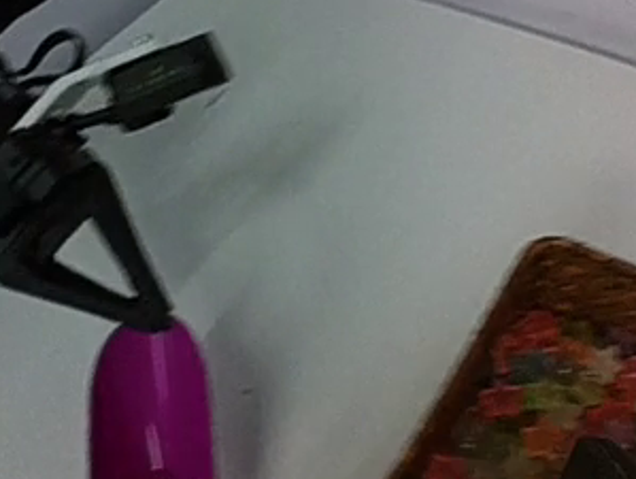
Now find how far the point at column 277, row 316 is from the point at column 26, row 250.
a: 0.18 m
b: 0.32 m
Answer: a
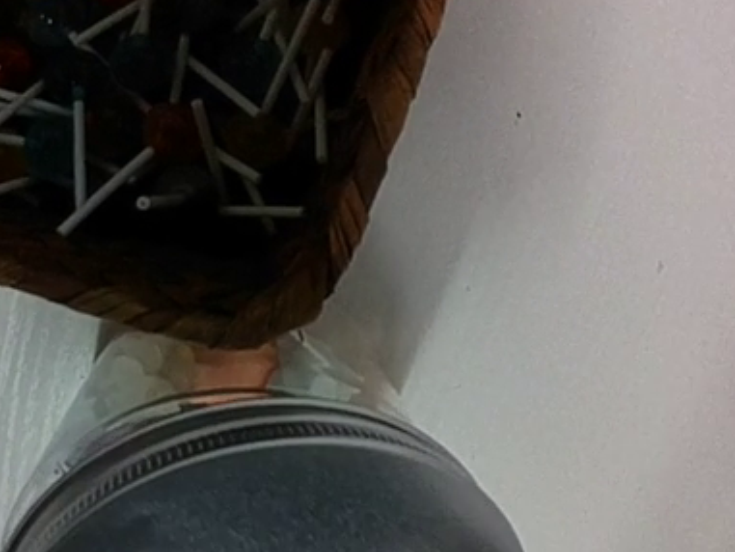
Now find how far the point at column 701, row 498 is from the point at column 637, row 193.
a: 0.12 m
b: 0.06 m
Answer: a
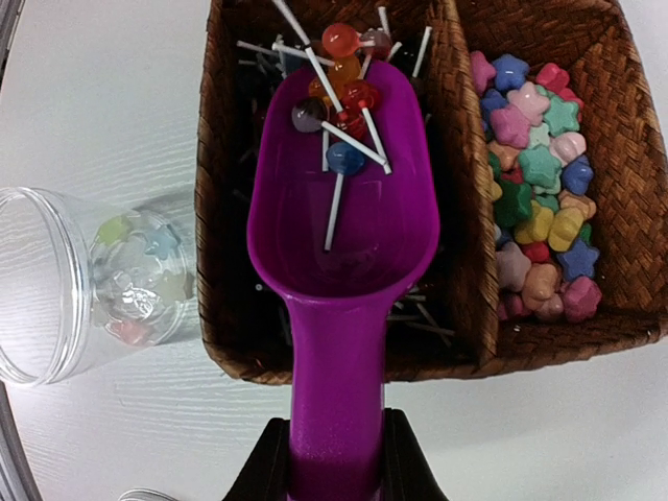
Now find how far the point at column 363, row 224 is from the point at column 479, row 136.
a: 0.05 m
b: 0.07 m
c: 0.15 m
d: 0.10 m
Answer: a
